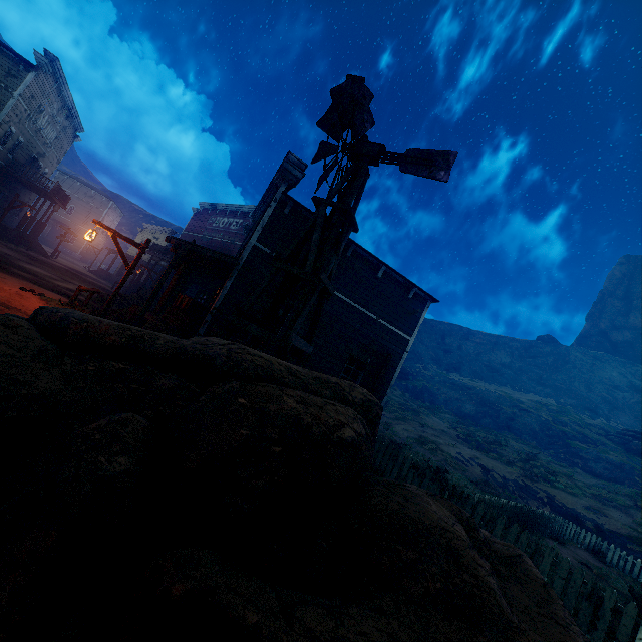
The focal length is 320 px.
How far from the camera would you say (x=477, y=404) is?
155ft

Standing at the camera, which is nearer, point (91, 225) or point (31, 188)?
point (31, 188)

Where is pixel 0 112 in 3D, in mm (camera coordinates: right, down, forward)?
(-20718, -13455, 20750)

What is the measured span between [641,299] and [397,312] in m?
91.2

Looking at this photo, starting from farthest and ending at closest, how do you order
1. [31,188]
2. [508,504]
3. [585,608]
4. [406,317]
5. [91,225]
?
[91,225] > [31,188] > [406,317] > [508,504] > [585,608]

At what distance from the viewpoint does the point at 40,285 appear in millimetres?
13000

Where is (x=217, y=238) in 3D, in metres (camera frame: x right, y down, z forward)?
(-10.39, -8.28, 32.12)

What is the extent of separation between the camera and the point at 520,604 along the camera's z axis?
1.65m

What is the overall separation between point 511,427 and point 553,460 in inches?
340

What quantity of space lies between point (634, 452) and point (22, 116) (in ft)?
215

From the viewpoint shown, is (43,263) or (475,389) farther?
(475,389)

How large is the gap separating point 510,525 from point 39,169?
43.2 m

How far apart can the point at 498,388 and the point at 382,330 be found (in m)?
51.9

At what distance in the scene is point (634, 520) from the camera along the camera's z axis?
70.0ft

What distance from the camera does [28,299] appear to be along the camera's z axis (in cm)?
969

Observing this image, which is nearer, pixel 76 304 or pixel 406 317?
pixel 76 304

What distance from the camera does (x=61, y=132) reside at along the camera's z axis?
29.8 metres

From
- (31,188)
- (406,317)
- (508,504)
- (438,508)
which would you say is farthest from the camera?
(31,188)

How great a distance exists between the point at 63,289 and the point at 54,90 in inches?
817

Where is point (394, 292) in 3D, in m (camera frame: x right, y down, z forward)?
(3.16, -1.23, 13.77)

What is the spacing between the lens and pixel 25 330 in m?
2.07

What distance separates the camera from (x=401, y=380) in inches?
2024

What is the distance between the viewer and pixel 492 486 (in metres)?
20.8
